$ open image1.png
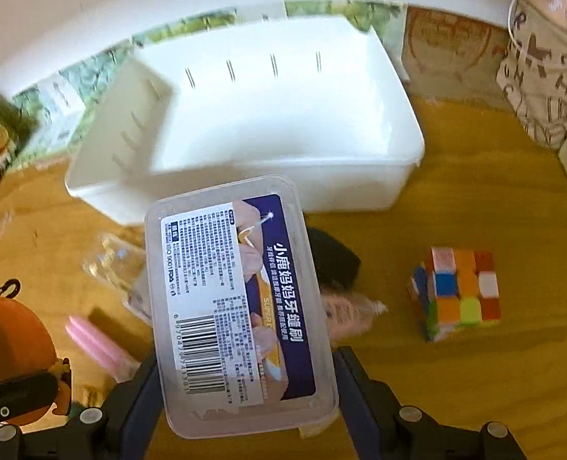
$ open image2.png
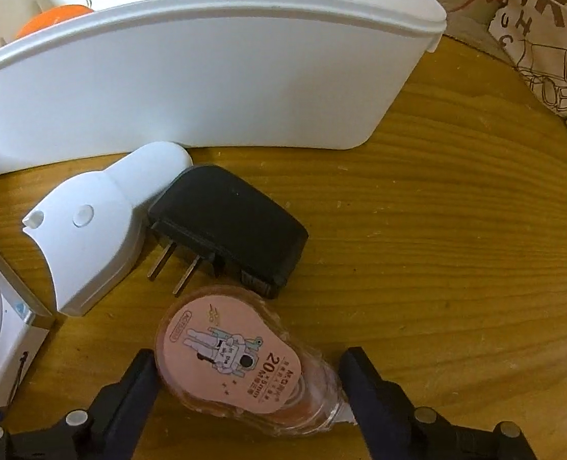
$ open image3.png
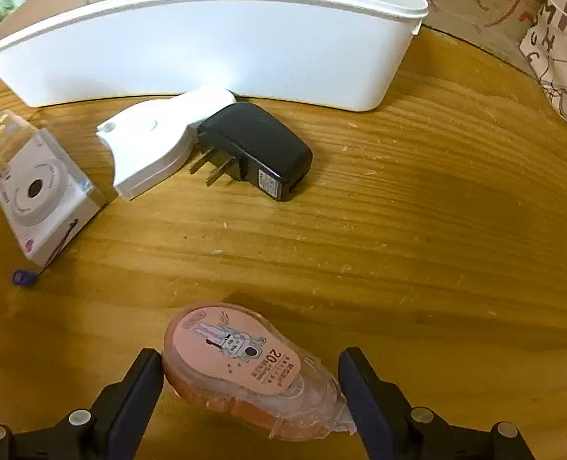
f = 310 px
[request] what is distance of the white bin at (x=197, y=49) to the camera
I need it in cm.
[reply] ~15.4 centimeters
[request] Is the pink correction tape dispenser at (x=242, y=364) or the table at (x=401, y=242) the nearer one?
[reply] the pink correction tape dispenser
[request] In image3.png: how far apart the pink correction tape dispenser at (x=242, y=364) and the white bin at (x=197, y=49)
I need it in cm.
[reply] ~16.4 centimeters
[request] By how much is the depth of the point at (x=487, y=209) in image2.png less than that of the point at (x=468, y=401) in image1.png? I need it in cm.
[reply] 4.1 centimeters
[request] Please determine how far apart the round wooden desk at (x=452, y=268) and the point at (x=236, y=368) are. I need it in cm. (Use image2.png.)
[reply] ~11.3 centimeters
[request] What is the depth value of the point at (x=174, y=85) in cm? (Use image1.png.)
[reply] ~40.6 centimeters
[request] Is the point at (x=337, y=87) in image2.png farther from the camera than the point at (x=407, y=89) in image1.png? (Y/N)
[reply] N
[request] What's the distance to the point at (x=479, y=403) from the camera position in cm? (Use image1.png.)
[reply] ~19.8 centimeters
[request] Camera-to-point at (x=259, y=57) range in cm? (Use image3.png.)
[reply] ~15.8 centimeters
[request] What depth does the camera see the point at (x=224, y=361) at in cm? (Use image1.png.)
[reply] ~9.0 centimeters
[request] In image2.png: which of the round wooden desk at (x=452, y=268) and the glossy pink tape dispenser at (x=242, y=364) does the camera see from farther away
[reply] the round wooden desk
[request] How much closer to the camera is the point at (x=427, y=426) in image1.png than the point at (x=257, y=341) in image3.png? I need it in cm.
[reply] 4.5 centimeters
